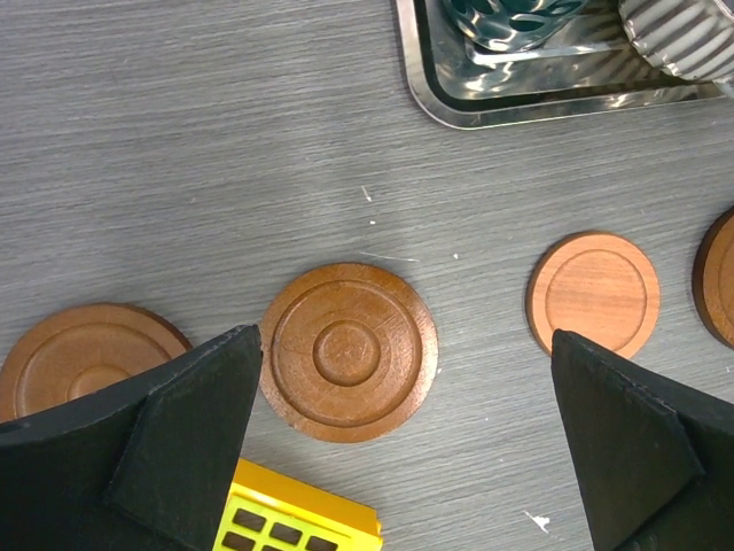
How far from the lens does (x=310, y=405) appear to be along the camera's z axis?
303 mm

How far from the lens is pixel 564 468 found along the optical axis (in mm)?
321

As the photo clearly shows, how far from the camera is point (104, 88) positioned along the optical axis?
294 millimetres

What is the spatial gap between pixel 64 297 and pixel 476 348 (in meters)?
0.247

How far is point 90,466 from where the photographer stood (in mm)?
75

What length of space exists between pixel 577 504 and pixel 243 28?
36.9 centimetres

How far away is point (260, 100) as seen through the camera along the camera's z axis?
29.8 centimetres

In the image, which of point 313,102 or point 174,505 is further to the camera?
point 313,102

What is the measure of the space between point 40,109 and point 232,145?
105 millimetres

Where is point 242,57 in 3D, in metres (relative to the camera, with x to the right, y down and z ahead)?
(-0.071, -0.126, 0.296)

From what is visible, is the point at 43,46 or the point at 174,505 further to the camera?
the point at 43,46

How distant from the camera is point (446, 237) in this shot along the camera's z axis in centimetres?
30.7

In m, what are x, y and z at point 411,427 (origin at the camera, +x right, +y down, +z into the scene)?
(0.029, 0.097, 0.315)

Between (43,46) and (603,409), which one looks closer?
(603,409)

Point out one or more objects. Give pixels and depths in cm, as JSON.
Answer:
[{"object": "ringed coaster", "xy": [349, 350], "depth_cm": 30.4}]

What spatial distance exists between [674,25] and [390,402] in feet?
0.870

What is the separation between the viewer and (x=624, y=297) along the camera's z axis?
0.308m

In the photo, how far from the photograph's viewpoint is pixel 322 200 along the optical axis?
30.3 centimetres
